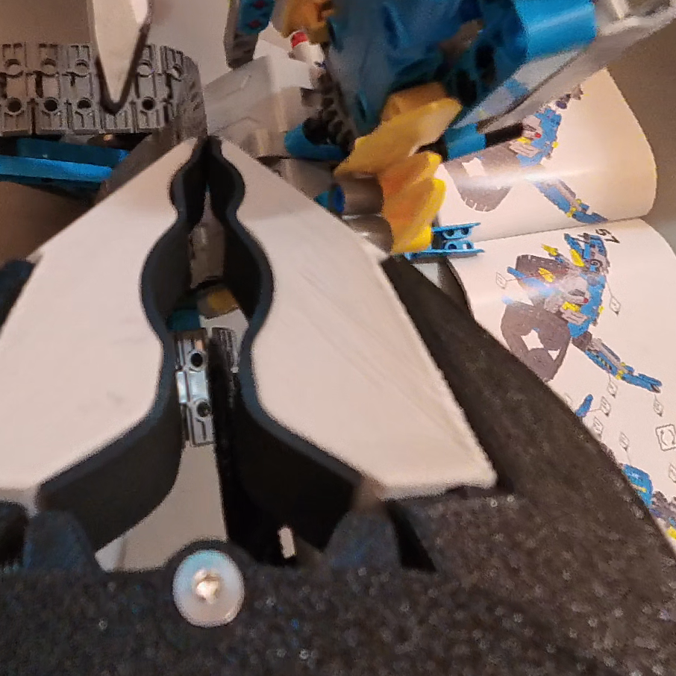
How far does the camera sit from the spot at pixel (39, 640), in centimeters? Round it.
Answer:
5 centimetres
Give the 3D distance separating the spot at pixel (39, 640) and the spot at pixel (80, 494). (in centimeters) Round it.
Answer:
2 centimetres
Depth to the spot at pixel (348, 83), please. (in centimeters) Round it.
Answer:
11 centimetres
Say the depth of the spot at pixel (310, 439). (in centimeters) Round it.
Answer:
7 centimetres
